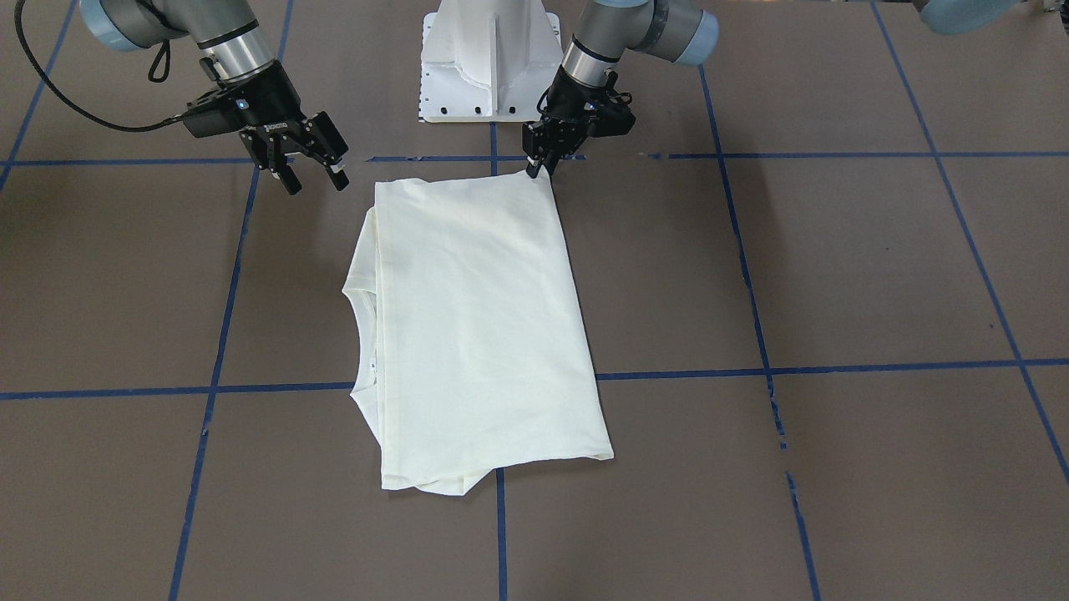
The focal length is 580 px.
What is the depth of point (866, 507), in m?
0.781
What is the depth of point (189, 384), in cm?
81.3
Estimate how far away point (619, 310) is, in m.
0.888
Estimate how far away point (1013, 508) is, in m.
0.787
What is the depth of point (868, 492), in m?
0.787
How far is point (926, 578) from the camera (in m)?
0.750
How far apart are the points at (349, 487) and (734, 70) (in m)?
1.006
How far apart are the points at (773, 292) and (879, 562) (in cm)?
39.8
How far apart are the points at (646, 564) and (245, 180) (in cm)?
85.6
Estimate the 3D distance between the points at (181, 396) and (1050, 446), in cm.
123.3
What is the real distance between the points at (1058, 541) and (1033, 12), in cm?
108.0
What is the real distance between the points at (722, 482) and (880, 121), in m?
0.757
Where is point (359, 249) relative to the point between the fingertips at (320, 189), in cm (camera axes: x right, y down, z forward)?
3.1, 7.6, 8.1
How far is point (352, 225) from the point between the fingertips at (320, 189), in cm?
11.6
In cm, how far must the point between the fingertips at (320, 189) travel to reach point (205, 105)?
18.5
